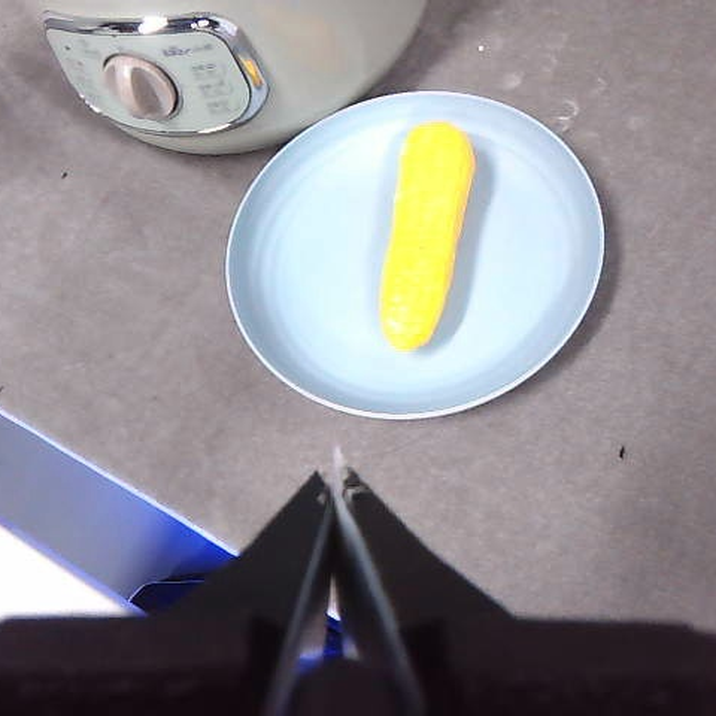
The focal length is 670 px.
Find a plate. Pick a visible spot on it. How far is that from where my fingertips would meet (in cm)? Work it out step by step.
Where the fingertips would meet: pixel (335, 485), depth ~ 13.4 cm
Plate: pixel (293, 254), depth ~ 39.3 cm
Ahead = object depth - fingertip depth = 39.3 - 13.4 = 25.9 cm
Right of the fingertips ~ -2.5 cm
Down from the fingertips ~ -8.5 cm
Total distance = sqrt(ahead**2 + right**2 + down**2) = sqrt(25.9**2 + (-2.5)**2 + (-8.5)**2) = 27.4 cm
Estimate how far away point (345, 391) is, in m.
0.351
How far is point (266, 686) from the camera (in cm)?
6.6
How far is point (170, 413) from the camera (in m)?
0.375
